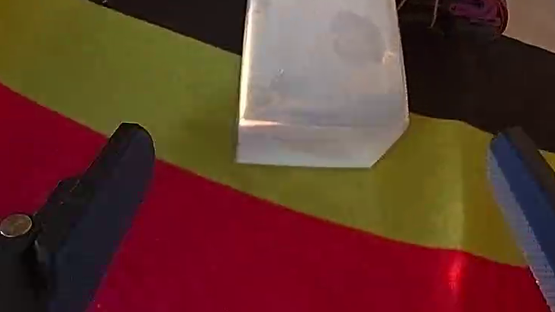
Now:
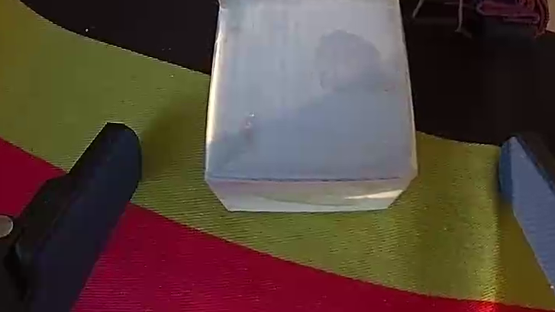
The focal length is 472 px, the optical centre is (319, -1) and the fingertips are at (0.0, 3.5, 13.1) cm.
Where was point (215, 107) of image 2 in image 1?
[249, 65]
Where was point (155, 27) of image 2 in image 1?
[168, 4]
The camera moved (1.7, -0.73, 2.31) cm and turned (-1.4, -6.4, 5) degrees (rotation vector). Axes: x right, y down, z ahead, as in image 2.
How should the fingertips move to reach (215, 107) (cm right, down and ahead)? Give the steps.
Same point in image 1: (249, 65)
Lens distortion: small
With the camera's turn undone = (249, 65) rotated by (1.4, 6.4, -5) degrees = (308, 56)
Parallax in x = 308 - 215 = 93 px
Pixels from centre = 308 - 319 = -11 px
Depth = (focal length * move right - pixels from centre * move ahead) / parallax = (472 * 1.7 - (-11) * 2.31) / 93 = (802.4 - (-25.41)) / 93 = 827.81 / 93 = 8.9 cm
Right of the camera = (x - centre x) * depth / focal length = (215 - 319) * 8.9 / 472 = -2.0 cm
Down from the camera = (y - centre y) * depth / focal length = (107 - (-1)) * 8.9 / 472 = 2.0 cm
From the fingertips = (right, down, depth) - fingertips = (-2.0, 2.0, 8.9) - (0.0, 3.5, 13.1) = (-2.0, -1.5, -4.2) cm
Would the fingertips close on that exact spot? no
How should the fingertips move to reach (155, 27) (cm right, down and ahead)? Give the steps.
Same point in image 1: (168, 4)
Lens distortion: small
With the camera's turn undone = (168, 4) rotated by (1.4, 6.4, -5) degrees = (225, 3)
Parallax in x = 225 - 155 = 70 px
Pixels from centre = 225 - 319 = -94 px
Depth = (focal length * move right - pixels from centre * move ahead) / parallax = (472 * 1.7 - (-94) * 2.31) / 70 = (802.4 - (-217.14)) / 70 = 1019.54 / 70 = 14.6 cm
Right of the camera ~ -5.3 cm
Down from the camera ~ 0.9 cm
From the fingertips = (right, down, depth) - fingertips = (-5.3, 0.9, 14.6) - (0.0, 3.5, 13.1) = (-5.3, -2.6, 1.5) cm
Would the fingertips close on that exact spot? no
